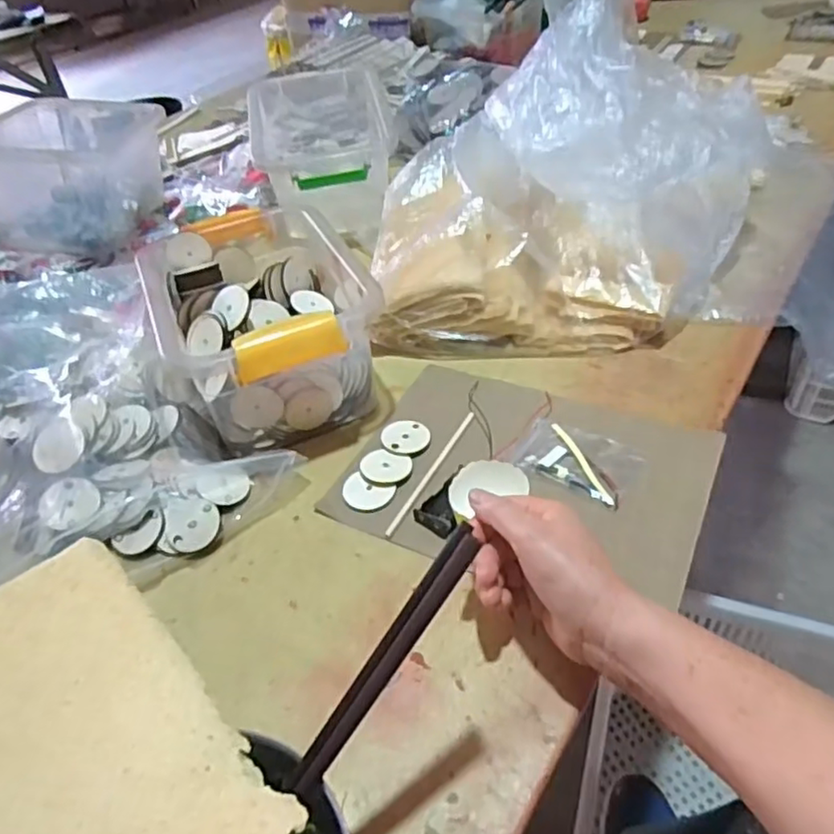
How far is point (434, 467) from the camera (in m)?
0.545
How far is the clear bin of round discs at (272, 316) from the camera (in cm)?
62.2
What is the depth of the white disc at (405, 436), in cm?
57.6
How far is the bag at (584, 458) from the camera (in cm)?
53.5
